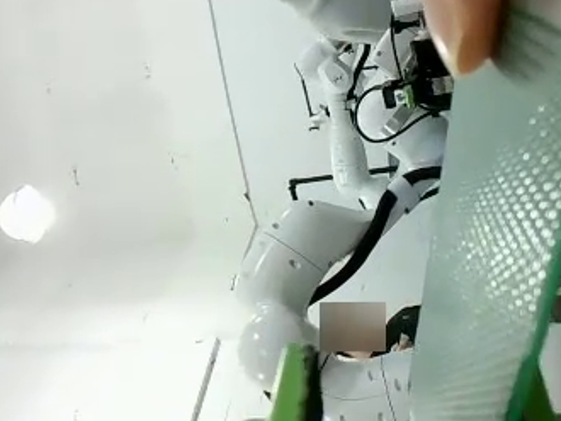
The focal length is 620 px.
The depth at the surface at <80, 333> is 4.72 m.
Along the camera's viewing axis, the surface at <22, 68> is 5.09 m out.
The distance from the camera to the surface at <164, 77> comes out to 5.13 m.
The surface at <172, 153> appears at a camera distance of 5.48 m.
